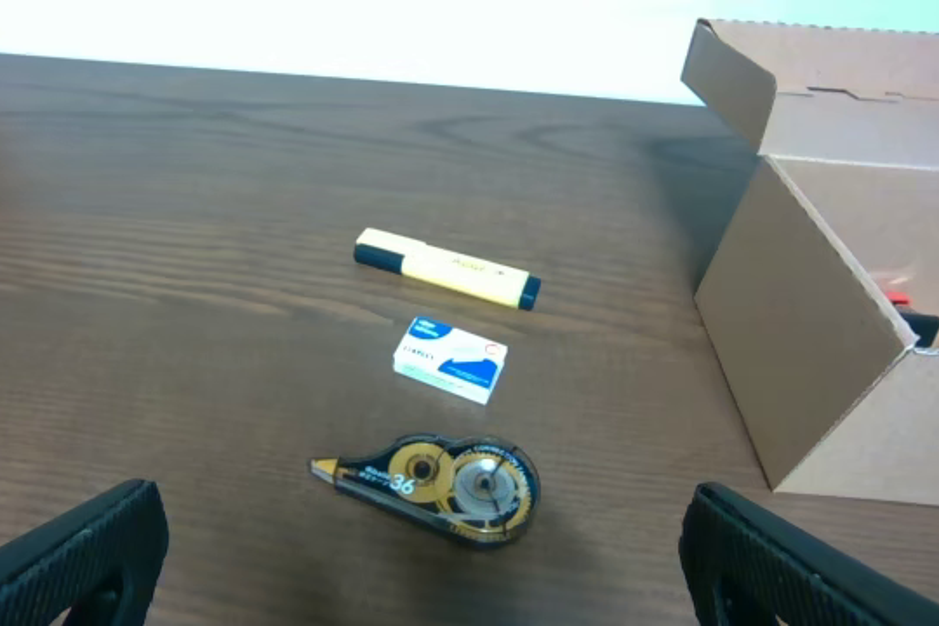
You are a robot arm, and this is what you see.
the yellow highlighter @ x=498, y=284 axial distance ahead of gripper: 23.9 centimetres
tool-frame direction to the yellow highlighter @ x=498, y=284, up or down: down
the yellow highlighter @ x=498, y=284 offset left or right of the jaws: 4.6 centimetres right
